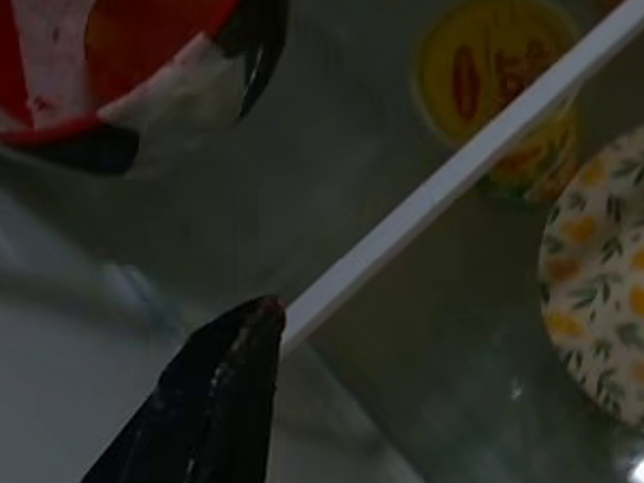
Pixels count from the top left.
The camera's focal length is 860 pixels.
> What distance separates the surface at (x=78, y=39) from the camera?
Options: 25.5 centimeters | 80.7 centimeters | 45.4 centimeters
25.5 centimeters
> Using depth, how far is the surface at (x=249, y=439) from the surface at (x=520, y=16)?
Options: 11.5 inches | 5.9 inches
11.5 inches
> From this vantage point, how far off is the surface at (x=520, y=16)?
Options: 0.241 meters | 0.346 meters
0.346 meters
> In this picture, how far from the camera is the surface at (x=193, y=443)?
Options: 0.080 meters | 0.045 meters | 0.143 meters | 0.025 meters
0.080 meters
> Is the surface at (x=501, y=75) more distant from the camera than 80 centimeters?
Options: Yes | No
No
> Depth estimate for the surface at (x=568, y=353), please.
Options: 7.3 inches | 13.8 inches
13.8 inches
